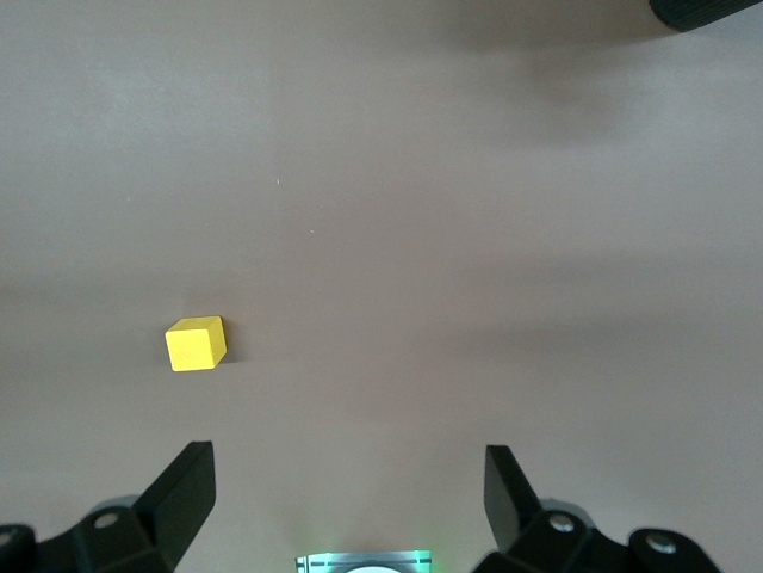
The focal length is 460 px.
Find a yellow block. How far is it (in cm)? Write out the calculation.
Location: (194, 339)
Opposite edges: (167, 346), (224, 341)
Size in the image = √((224 − 167)² + (346 − 341)²) = 57 px
Actual size ≈ 6.4 cm
Distance = focal length × actual size ÷ size in the image = 460 × 6.4 ÷ 57 = 51.6 cm
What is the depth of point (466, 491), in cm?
63.1
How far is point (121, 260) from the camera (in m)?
0.541
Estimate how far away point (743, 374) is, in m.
0.593
